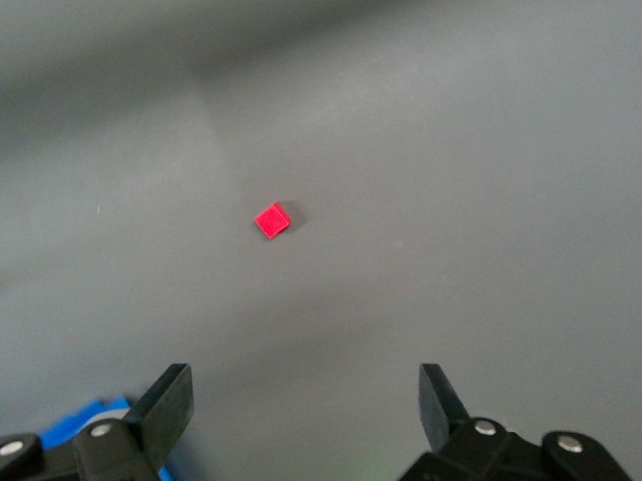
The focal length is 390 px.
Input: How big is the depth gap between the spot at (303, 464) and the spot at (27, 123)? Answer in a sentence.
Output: The depth of the spot at (303, 464) minus the depth of the spot at (27, 123) comes out to 9.4 cm.
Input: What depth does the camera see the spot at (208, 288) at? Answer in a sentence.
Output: Measured from the camera, the spot at (208, 288) is 60.5 cm away.
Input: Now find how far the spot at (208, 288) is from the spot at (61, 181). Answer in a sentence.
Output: A string stretched from the spot at (61, 181) to the spot at (208, 288) would measure 27.1 cm.
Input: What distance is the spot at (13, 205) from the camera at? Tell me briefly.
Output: The spot at (13, 205) is at a depth of 59.1 cm.
